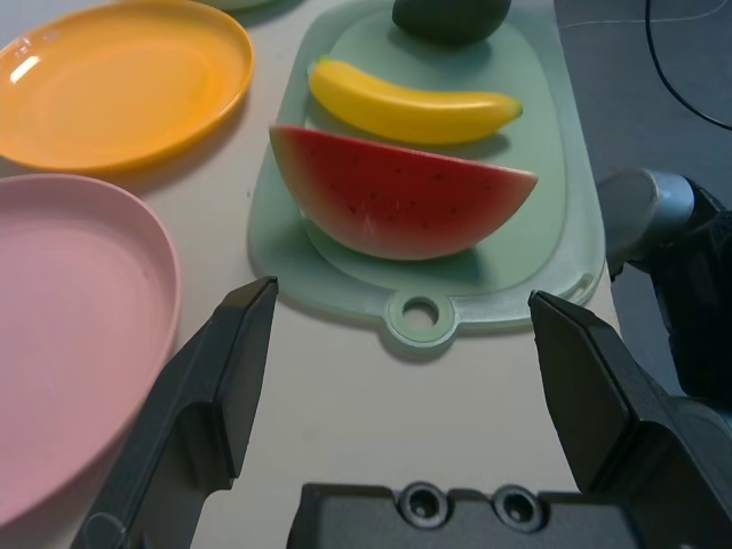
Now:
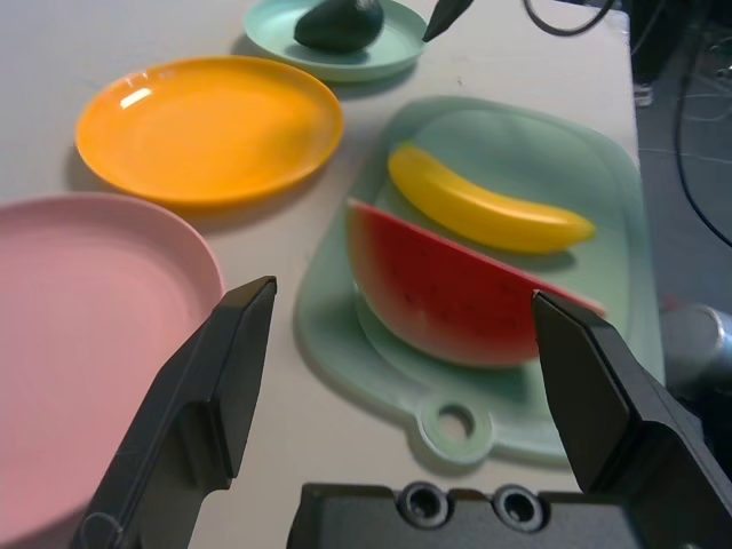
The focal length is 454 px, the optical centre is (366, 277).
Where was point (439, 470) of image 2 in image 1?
[414, 358]
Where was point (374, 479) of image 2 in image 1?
[357, 380]
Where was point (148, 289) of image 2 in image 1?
[98, 261]
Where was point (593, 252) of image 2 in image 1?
[524, 129]
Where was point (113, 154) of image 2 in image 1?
[20, 134]
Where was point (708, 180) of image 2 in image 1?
[640, 42]
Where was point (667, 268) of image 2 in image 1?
[612, 140]
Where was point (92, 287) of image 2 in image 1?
[40, 272]
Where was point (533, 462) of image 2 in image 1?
[497, 332]
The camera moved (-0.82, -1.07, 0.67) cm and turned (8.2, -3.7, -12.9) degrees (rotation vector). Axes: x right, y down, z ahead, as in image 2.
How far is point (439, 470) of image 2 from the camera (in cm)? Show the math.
Same point in image 1: (414, 358)
Lens distortion: small
Without the rotation = (414, 358) rotated by (-8.2, 3.7, 12.9) degrees = (418, 440)
Shift in y = 440 − 470 = -30 px
Pixels from centre = 440 − 277 = 163 px
Depth = (focal length × move down − pixels from centre × move ahead) / shift = (454 × (-1.07) − 163 × 0.67) / (-30) = (-485.78 − 109.21) / (-30) = -594.99 / (-30) = 19.8 cm
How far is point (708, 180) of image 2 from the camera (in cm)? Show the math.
Same point in image 1: (640, 42)
Lens distortion: small
Without the rotation = (640, 42) rotated by (-8.2, 3.7, 12.9) degrees = (704, 178)
Shift in x = 704 − 708 = -4 px, too small to triangulate
Depth by eye ≈ 165.5 cm
